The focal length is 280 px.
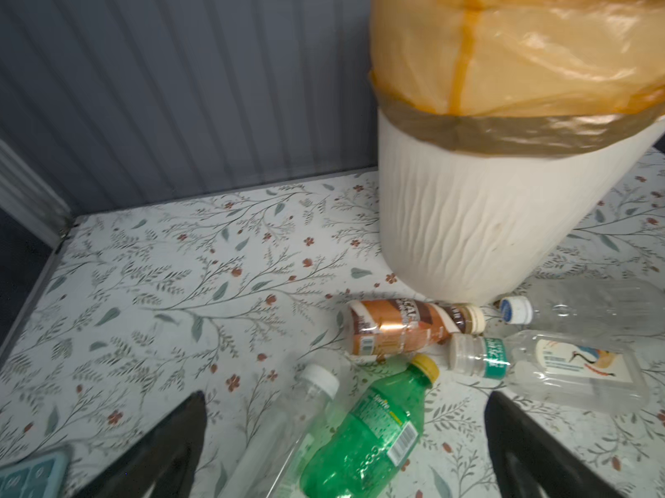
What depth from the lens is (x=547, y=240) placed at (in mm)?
257

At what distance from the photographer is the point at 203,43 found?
0.398 m

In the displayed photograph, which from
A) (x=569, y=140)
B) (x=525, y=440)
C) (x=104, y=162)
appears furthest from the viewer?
(x=104, y=162)

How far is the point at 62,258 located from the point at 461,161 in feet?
1.952

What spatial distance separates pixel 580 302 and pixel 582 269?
0.427 feet

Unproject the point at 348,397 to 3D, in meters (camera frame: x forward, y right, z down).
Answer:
(0.309, 0.019, 0.154)

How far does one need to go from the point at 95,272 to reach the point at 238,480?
0.387m

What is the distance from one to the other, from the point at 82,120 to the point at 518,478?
61.8cm

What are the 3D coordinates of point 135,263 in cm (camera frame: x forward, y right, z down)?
(44.9, -30.5, 2.1)

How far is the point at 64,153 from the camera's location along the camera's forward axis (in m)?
0.475

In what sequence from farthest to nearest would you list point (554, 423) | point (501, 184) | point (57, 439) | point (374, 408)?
point (57, 439) → point (554, 423) → point (374, 408) → point (501, 184)

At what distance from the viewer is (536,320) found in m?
0.301

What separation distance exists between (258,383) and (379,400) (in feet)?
0.487

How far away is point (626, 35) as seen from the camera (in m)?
0.126

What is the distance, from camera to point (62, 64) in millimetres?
392

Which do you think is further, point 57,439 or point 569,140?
point 57,439

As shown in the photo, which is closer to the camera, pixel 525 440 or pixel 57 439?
pixel 525 440

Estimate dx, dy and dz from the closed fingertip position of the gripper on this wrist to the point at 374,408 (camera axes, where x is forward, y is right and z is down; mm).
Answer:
(153, 35, 82)

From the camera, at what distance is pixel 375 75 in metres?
0.250

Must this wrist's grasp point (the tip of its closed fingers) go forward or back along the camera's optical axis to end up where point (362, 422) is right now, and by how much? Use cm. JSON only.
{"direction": "forward", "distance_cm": 14.8}

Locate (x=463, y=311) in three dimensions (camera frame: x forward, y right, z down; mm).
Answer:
(320, 153, 68)

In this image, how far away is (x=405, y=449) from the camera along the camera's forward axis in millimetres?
236

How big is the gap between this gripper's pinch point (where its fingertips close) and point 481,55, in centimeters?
18.4

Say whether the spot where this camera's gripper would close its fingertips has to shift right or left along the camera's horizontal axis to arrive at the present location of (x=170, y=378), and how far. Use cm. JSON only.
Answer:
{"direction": "left", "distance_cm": 19.4}

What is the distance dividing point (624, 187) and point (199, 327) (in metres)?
0.724

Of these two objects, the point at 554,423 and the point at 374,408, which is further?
the point at 554,423

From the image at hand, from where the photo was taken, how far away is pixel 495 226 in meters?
0.244
